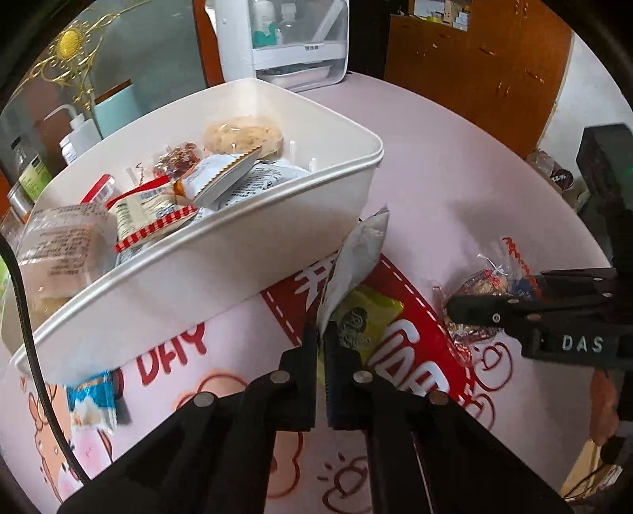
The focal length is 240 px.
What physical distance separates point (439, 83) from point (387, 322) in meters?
1.897

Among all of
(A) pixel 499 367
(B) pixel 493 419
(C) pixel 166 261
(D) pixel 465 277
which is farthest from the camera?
(D) pixel 465 277

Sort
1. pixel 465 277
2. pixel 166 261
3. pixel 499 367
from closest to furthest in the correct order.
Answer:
pixel 166 261 → pixel 499 367 → pixel 465 277

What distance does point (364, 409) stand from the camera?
0.215ft

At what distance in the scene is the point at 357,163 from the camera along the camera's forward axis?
0.368ft

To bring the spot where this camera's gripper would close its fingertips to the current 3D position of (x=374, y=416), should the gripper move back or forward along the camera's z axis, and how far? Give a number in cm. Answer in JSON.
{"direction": "back", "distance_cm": 7.2}

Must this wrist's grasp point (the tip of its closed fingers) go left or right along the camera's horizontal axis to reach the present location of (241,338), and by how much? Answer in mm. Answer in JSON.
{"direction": "left", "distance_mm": 48}

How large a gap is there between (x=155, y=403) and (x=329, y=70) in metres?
0.597

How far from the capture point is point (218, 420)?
61 millimetres

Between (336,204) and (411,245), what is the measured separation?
0.092 meters

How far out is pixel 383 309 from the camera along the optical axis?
14.6 centimetres

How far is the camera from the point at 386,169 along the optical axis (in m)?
0.248

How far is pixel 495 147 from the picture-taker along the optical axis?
0.317m

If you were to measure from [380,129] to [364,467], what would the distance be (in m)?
0.382

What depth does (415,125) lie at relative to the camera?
0.325 metres

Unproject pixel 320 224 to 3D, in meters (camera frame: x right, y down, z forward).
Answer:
(0.003, -0.025, 0.138)

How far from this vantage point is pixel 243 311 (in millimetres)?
161

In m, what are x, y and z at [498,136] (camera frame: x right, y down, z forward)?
(1.172, -0.840, 1.047)

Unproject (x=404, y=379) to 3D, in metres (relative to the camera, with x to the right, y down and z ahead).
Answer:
(0.057, 0.071, 0.136)

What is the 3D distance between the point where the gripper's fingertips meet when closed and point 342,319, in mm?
20

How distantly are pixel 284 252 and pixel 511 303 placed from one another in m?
0.133

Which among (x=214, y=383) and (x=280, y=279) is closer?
(x=214, y=383)

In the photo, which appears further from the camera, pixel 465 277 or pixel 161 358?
pixel 465 277

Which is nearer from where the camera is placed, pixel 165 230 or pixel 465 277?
pixel 165 230

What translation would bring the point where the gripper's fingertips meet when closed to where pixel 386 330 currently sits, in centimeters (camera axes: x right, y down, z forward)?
(4.8, 0.7, 2.3)

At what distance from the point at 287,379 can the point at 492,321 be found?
0.373ft

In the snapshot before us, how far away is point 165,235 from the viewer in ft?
0.507
